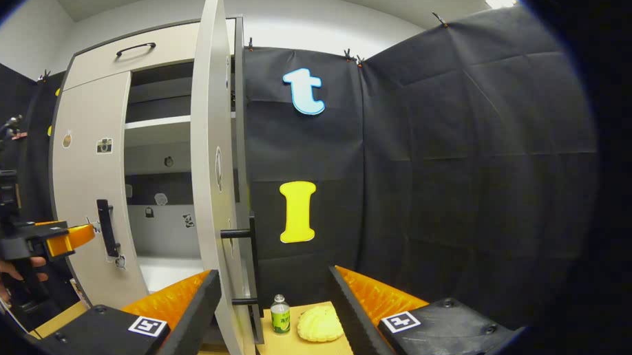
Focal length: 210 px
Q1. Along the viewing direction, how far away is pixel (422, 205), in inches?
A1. 28.1 inches or so.

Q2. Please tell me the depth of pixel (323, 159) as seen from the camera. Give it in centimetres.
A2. The depth is 83.5 centimetres.

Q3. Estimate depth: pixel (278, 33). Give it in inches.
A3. It's roughly 28.4 inches from the lens.

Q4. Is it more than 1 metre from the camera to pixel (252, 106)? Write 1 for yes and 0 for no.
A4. 0

